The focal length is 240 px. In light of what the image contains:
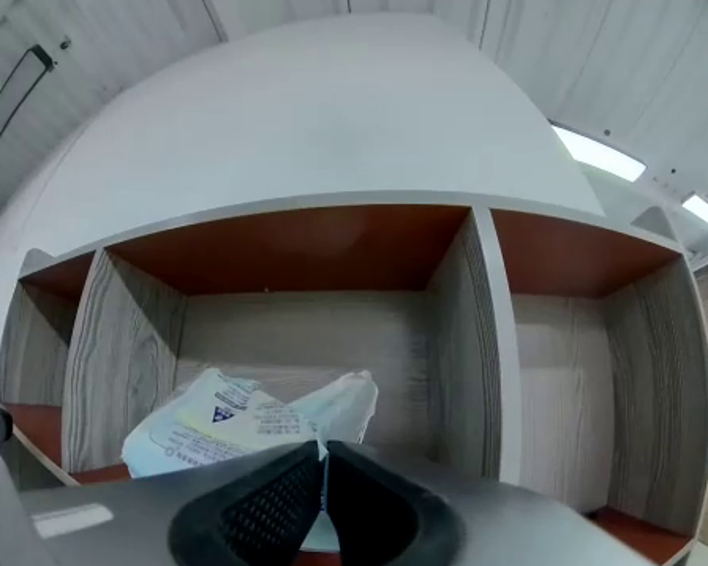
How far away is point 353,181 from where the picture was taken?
1.103 feet

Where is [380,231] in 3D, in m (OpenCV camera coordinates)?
(0.018, -0.036, 0.170)

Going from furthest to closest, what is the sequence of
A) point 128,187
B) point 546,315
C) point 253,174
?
point 128,187
point 253,174
point 546,315

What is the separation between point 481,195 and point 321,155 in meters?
0.293

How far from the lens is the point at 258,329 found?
0.812ft

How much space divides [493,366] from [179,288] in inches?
12.29

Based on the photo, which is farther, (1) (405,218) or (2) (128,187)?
(2) (128,187)

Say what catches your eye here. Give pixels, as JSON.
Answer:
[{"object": "pack", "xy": [244, 419]}]

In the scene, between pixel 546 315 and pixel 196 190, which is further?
pixel 196 190

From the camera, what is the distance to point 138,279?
0.625ft

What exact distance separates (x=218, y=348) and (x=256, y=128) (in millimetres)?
425

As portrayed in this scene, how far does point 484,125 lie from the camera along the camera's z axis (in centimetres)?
39.7

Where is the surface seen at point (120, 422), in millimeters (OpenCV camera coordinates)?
(-222, 124, 140)

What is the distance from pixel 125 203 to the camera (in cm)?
38.3

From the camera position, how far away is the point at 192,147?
426 millimetres

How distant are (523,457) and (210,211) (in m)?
0.362

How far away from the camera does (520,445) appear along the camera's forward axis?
8.4 centimetres

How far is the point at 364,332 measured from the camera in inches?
9.53
